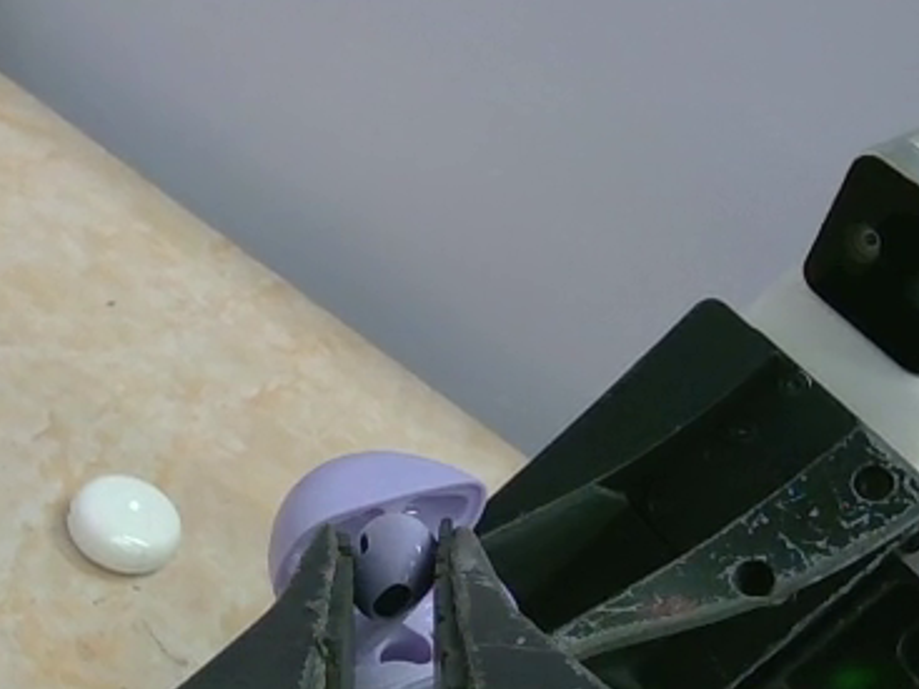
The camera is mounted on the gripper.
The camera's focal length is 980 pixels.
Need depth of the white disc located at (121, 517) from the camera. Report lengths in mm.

It's about 419 mm away.

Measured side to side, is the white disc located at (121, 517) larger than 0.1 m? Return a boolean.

false

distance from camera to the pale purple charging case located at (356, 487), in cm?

About 16.3 cm from the camera.

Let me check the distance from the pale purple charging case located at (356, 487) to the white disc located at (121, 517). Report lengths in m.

Around 0.280 m.

